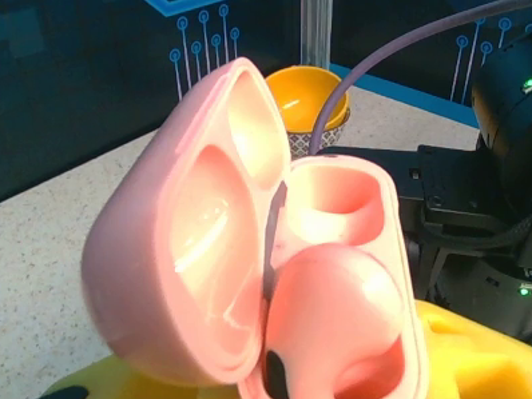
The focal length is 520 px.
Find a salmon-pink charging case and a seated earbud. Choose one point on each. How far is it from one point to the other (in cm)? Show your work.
Salmon-pink charging case: at (171, 256), depth: about 4.7 cm
Seated earbud: at (338, 304), depth: about 5.4 cm
Offset across the image: about 1.7 cm
Depth offset = 5.4 - 4.7 = 0.7 cm
Total distance = sqrt(offset across the image^2 + depth offset^2) = sqrt(1.7^2 + 0.7^2) = 1.8 cm
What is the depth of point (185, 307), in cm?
4.6
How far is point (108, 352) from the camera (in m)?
0.398
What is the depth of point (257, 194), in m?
0.076
